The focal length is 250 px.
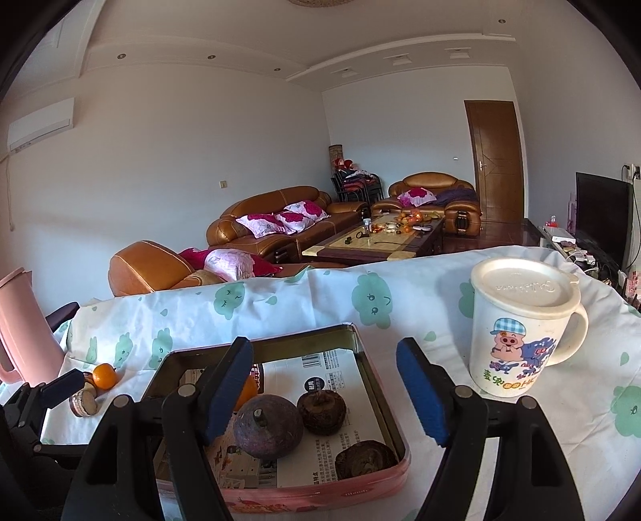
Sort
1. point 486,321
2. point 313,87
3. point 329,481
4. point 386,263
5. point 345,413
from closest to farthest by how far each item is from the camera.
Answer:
point 329,481
point 486,321
point 345,413
point 386,263
point 313,87

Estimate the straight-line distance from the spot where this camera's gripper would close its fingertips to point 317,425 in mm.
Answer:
77

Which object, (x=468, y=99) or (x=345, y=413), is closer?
(x=345, y=413)

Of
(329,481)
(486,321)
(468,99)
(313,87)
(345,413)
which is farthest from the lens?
(313,87)

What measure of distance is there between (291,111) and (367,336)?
421.1 cm

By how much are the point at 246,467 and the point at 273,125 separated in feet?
12.730

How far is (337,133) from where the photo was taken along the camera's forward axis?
4.137 meters

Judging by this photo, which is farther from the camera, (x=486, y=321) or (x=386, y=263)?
(x=386, y=263)

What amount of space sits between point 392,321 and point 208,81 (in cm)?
345.9

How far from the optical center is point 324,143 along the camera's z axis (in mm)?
4127

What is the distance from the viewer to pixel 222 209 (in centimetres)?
266.4

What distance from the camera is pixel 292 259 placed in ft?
7.531

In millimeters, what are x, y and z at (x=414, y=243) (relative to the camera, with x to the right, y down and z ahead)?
(604, -213, 1539)

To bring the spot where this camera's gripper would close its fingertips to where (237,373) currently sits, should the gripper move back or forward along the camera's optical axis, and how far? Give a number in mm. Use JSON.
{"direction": "back", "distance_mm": 37}

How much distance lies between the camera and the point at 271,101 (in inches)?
117.98

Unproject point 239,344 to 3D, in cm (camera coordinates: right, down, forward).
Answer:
(-3.8, 3.1, 10.3)

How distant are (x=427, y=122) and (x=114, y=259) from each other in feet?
14.698

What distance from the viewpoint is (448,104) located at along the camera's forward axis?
2.946 metres

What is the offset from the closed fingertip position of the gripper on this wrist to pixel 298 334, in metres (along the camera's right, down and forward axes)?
(-0.025, 0.019, 0.098)

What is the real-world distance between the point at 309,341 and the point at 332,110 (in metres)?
4.957

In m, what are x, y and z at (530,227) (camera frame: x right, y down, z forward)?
(3.293, -0.776, 2.829)

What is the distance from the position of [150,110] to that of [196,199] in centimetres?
121.9

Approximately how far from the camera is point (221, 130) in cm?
245.4

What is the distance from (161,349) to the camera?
0.274 metres

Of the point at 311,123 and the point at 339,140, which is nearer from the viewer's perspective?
the point at 311,123

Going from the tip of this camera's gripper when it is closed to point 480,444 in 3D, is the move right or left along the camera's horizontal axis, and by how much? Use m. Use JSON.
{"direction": "right", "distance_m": 0.044}

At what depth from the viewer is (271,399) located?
0.153 metres
